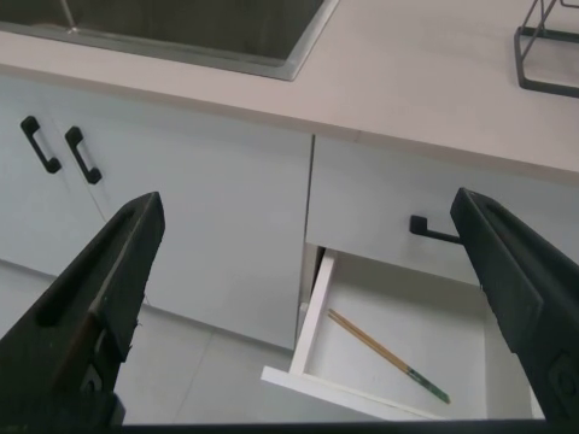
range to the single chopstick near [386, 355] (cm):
67.9
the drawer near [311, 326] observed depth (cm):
56.1
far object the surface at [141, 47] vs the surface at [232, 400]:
surface at [232, 400]
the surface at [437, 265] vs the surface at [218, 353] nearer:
surface at [437, 265]
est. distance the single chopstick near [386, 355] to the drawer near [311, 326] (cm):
19.7
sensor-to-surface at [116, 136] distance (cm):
53.4
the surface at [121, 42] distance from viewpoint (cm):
51.1
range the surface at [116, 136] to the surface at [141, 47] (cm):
12.2
